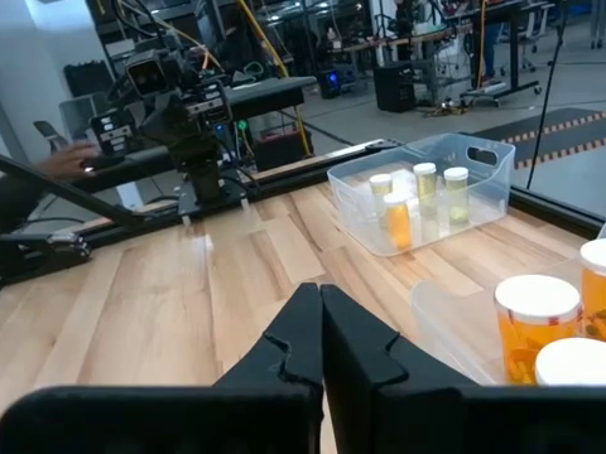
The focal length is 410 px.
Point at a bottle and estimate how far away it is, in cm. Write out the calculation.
Location: (456, 175)
Opposite edges: (455, 168), (457, 225)
Span in the image = √((457 - 455)² + (225 - 168)²) = 57 px
True span ≈ 6.8 cm
Depth = focal length × true span / span in the image = 410 × 6.8 / 57 = 48.9 cm
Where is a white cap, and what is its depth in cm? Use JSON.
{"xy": [580, 361], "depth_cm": 20.3}
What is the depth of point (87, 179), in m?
1.078
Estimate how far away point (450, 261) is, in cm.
43.4
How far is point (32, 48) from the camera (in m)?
4.382
